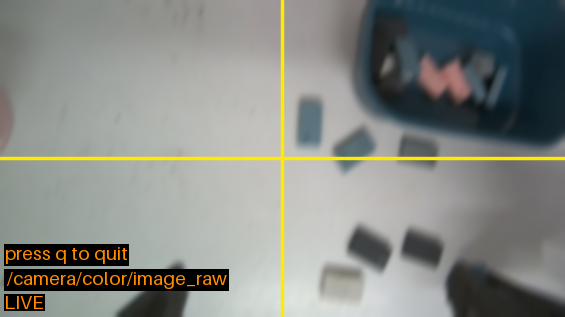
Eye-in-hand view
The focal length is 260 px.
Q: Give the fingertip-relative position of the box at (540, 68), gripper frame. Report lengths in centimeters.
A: right by 26.9, up by 0.6 and forward by 25.2
